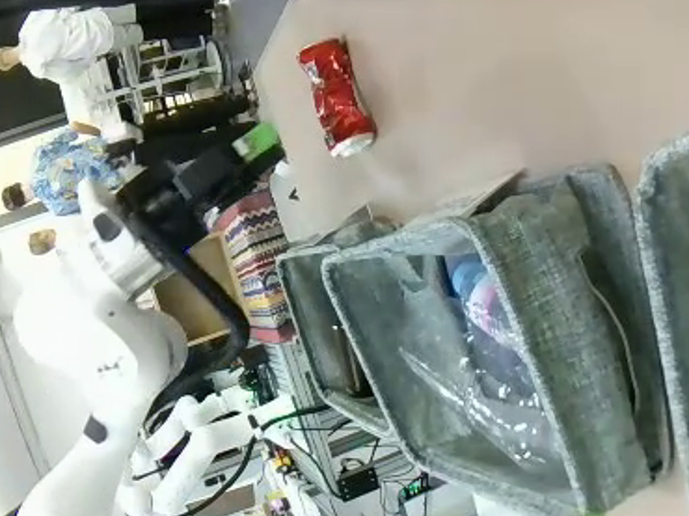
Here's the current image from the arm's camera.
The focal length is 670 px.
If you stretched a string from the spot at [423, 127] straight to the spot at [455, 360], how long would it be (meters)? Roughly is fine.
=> about 0.22 m
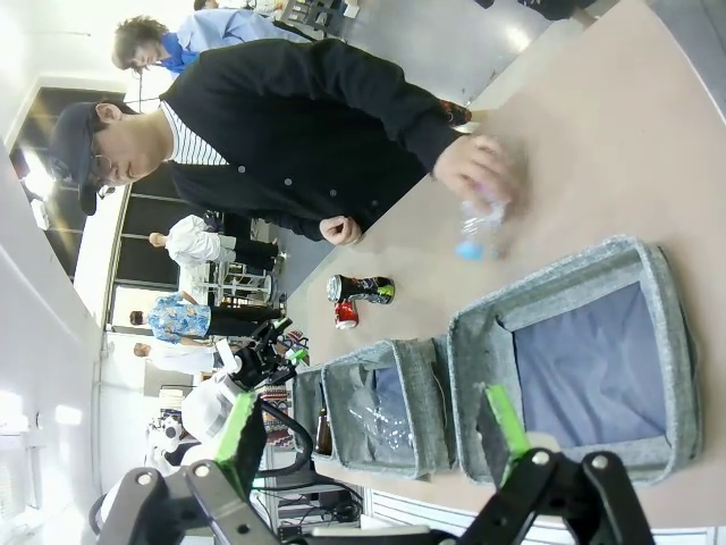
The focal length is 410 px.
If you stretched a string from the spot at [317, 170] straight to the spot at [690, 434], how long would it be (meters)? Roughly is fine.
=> about 0.81 m
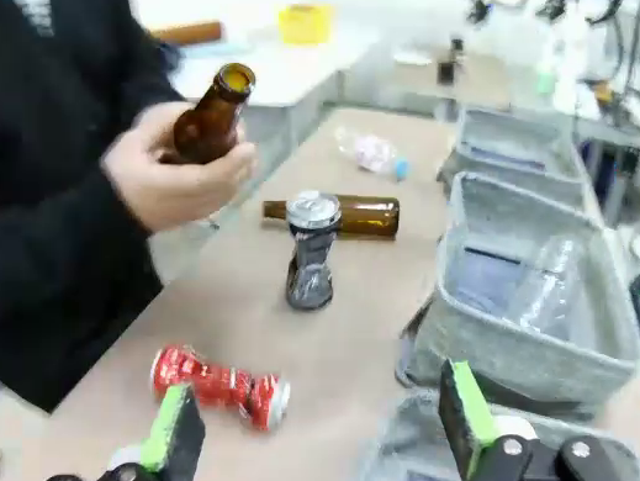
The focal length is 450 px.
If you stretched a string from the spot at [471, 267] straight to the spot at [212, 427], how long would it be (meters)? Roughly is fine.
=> about 0.38 m
